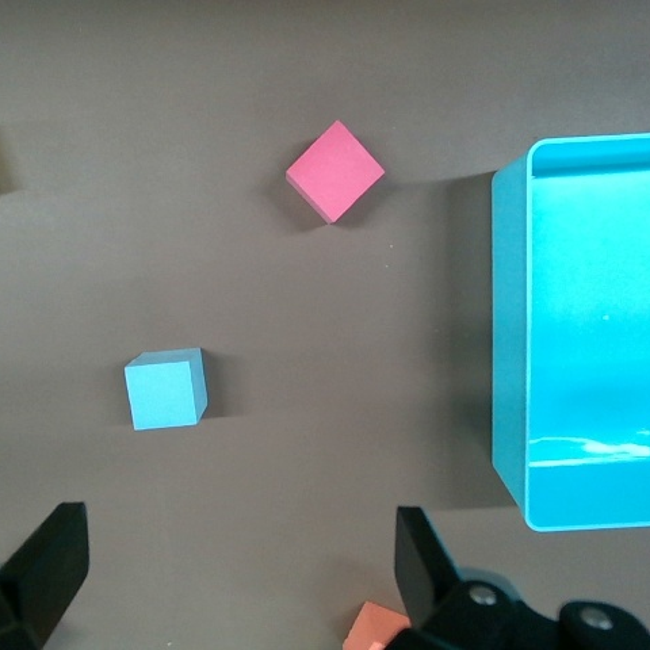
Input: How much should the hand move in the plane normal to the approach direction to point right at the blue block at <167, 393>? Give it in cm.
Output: 8.8 left, 3.4 down
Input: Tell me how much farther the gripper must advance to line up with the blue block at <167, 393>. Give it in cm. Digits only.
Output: 30.3
